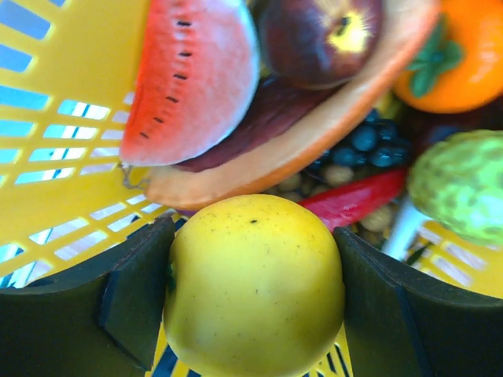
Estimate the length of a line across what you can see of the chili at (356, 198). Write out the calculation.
Actual size ~ 2.8 cm
Opposite edges: (350, 183), (364, 218)
Size in the image = sqrt((364 - 350)**2 + (218 - 183)**2) = 38 px
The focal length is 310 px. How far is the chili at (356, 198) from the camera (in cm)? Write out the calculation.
Depth = focal length * actual size / size in the image = 310 * 2.8 / 38 = 22.8 cm
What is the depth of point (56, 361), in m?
0.063
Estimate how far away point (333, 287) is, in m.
0.112
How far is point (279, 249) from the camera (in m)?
0.106
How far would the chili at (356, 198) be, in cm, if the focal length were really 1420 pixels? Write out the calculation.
Depth = focal length * actual size / size in the image = 1420 * 2.8 / 38 = 104.6 cm
